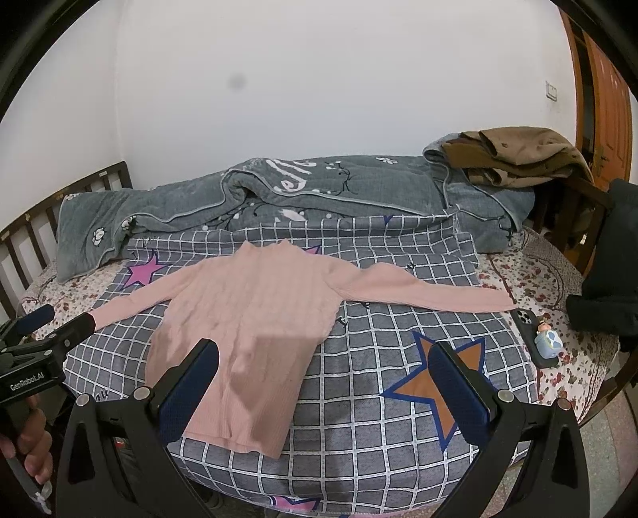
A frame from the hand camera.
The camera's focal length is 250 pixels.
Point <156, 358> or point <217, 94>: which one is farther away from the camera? Of point <156, 358> and point <217, 94>, the one with the larger depth is point <217, 94>.
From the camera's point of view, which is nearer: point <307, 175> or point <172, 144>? Point <307, 175> and point <172, 144> differ in depth, and the closer of them is point <307, 175>.
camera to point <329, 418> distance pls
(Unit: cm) The scene depth at point <329, 418> is 28.8 cm.
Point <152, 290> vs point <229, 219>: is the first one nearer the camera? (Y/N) Y
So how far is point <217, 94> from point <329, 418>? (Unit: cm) The Euclidean distance from point <217, 94> to point <329, 418> measures 118.9 cm.
